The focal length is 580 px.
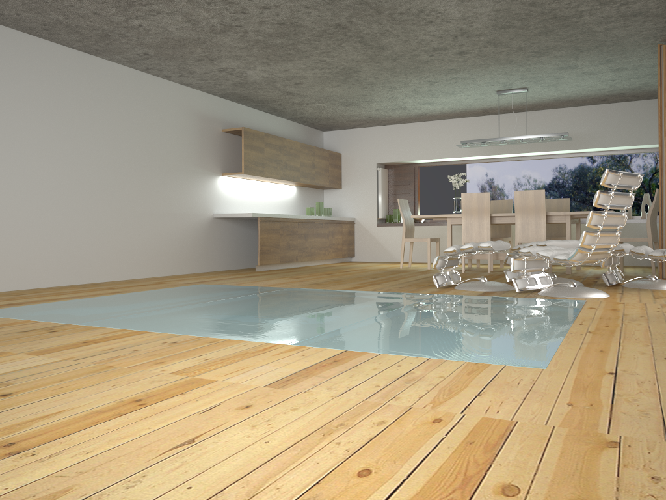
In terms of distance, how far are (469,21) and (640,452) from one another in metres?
4.68

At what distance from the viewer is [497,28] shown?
5491 millimetres

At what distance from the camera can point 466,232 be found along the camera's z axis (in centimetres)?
735

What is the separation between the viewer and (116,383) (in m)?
1.98

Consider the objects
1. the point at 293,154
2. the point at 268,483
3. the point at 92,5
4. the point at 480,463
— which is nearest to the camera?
the point at 268,483

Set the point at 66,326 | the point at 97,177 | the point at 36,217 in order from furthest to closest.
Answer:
the point at 97,177, the point at 36,217, the point at 66,326

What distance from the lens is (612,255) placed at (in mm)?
5478

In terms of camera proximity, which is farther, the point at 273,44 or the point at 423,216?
the point at 423,216

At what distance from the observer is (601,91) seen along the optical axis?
7959 mm

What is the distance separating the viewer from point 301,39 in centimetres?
574

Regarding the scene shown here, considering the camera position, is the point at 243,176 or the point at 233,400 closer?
the point at 233,400

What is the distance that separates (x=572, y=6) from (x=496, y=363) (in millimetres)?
3930

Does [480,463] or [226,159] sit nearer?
[480,463]

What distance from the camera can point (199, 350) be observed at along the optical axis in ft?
8.33

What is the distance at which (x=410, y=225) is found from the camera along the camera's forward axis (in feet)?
28.0

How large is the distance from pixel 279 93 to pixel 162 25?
2748 millimetres

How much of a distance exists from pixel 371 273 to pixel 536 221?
6.96 ft

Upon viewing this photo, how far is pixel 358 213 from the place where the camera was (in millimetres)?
10600

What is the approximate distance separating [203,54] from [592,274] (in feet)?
17.0

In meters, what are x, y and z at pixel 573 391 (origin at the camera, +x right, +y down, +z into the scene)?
(0.77, 0.51, 1.84)

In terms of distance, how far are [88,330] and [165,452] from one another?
198cm

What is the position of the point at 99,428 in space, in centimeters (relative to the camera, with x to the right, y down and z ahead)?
(-62, 52, 153)

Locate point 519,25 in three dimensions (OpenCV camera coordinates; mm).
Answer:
(1754, -1940, 5409)
